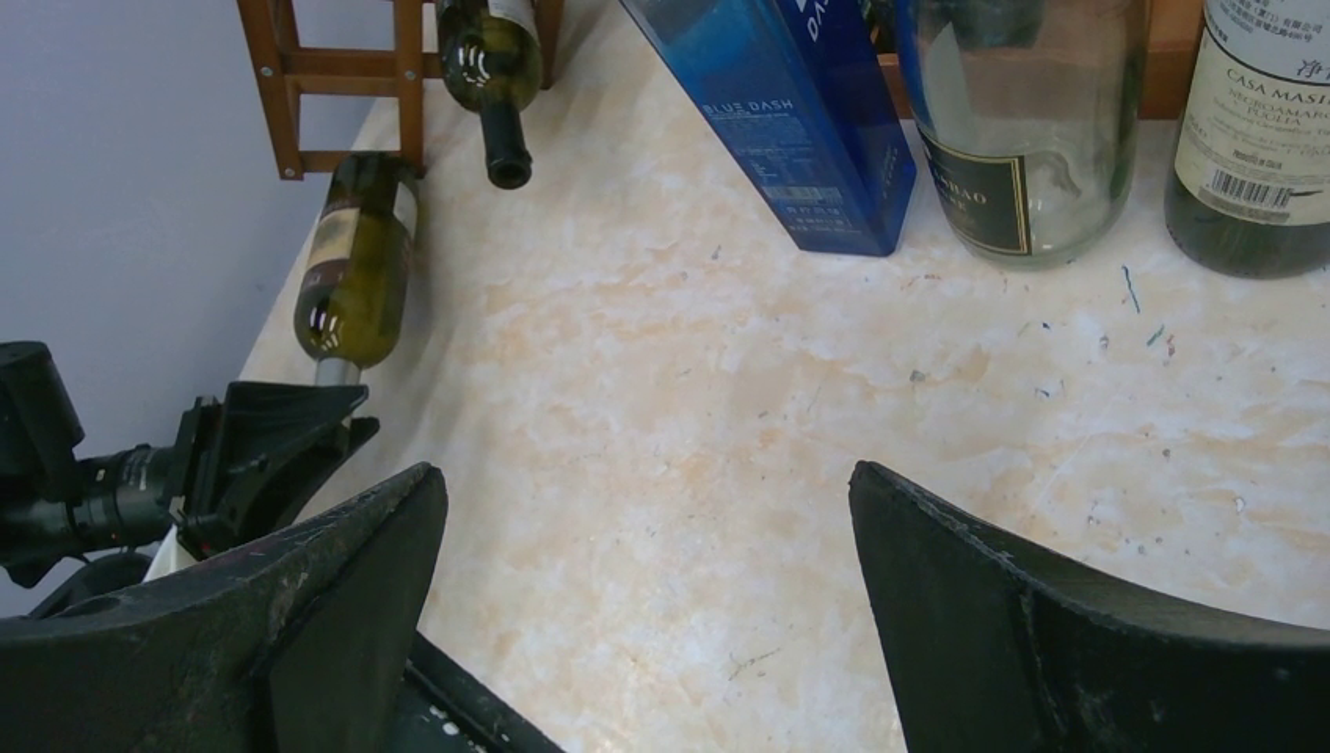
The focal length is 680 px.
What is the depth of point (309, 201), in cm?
75.7
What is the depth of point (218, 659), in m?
0.071
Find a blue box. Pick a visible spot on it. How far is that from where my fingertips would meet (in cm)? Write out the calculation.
Where the fingertips would meet: pixel (647, 475), depth ≈ 14.9 cm
Blue box: pixel (769, 58), depth ≈ 25.1 cm
Forward = object depth − fingertip depth = 25.1 − 14.9 = 10.2 cm
Right of the fingertips ≈ 4.3 cm
Down from the fingertips ≈ -14.0 cm
Straight-line distance = √(forward² + right² + down²) = √(10.2² + 4.3² + (-14.0)²) = 17.8 cm
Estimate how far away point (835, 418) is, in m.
0.367
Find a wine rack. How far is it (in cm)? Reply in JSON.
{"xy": [297, 69], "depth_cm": 54.4}
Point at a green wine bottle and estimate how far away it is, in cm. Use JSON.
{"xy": [353, 286], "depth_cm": 49.0}
